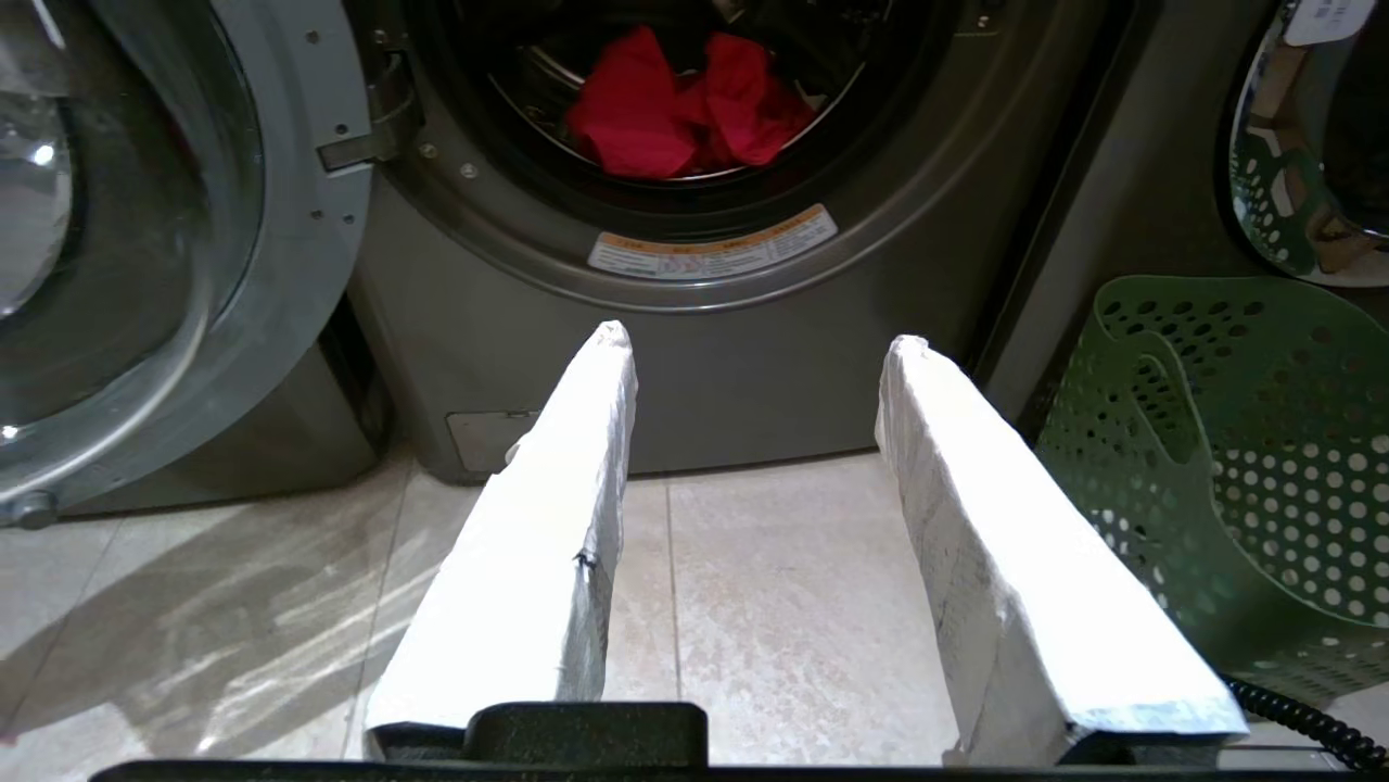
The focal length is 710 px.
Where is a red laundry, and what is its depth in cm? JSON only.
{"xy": [667, 126], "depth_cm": 70.7}
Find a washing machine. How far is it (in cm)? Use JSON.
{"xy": [764, 267], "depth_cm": 70.5}
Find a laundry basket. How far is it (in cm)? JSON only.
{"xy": [1261, 539], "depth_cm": 78.0}
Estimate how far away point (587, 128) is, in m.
0.683
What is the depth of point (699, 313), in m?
0.707
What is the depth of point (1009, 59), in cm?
58.9
